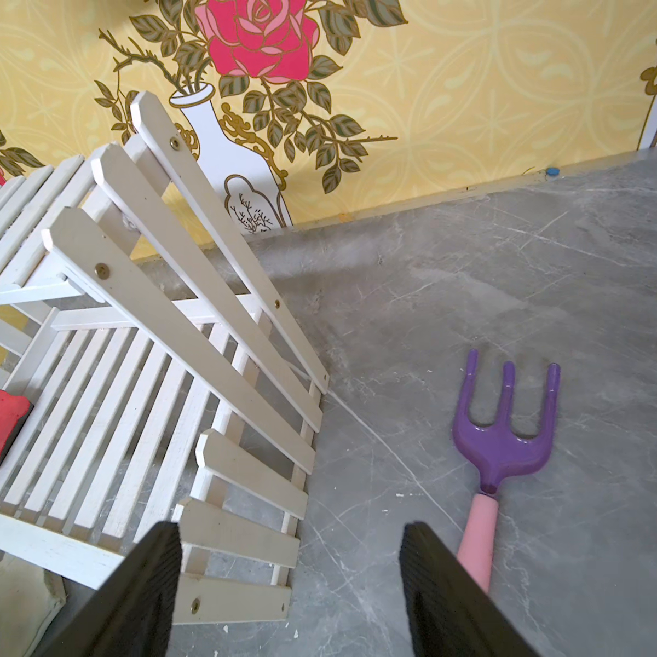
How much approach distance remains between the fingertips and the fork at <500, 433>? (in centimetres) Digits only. 18
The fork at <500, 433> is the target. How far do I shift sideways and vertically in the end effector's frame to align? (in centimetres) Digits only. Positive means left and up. -18, -12
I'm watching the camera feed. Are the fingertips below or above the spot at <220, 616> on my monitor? above
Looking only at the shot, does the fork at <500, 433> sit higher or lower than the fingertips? higher
